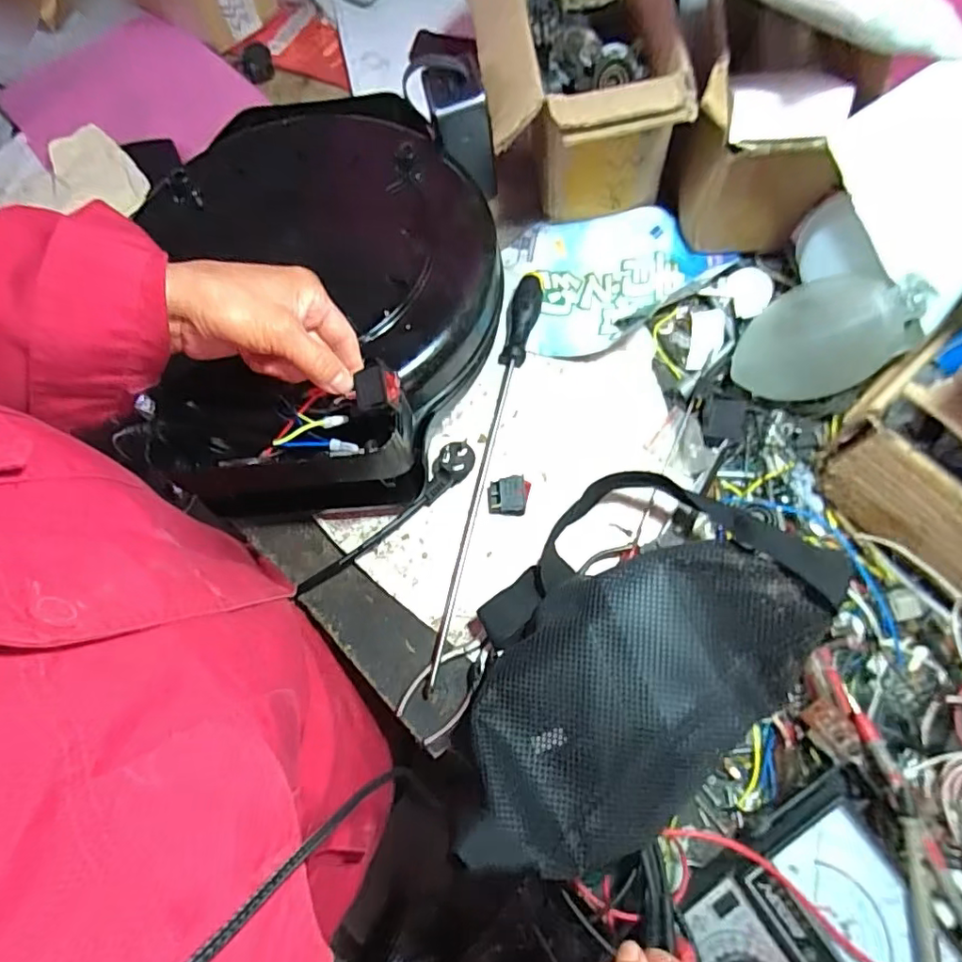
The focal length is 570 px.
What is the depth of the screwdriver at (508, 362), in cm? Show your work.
Opposite edges: (538, 277), (421, 693)
Actual span parallel to the image plane ≈ 38.3 cm
Span in the image = √((538 - 421)² + (693 - 277)²) = 432 px
Depth = focal length × actual span / span in the image = 570 × 38.3 / 432 = 50.5 cm
